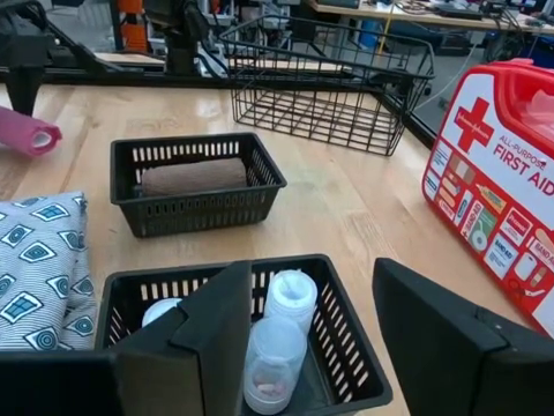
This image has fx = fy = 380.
1. Is the brown roll leftward or rightward of the gripper?
left
2. How far in front of the tool tip does the brown roll sit along the tool axis, ignoring sideways offset?
27.9cm
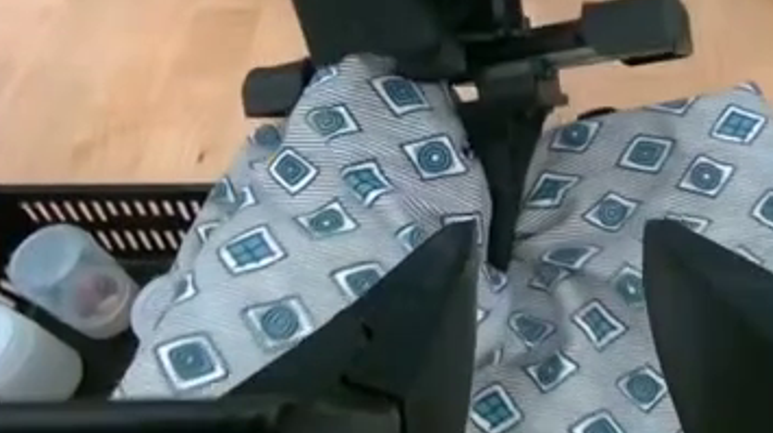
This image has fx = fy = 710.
3. How far in front of the tool tip does the cloth near (x=547, y=192) sit along the tool axis, ignoring sideways offset?
18.1cm
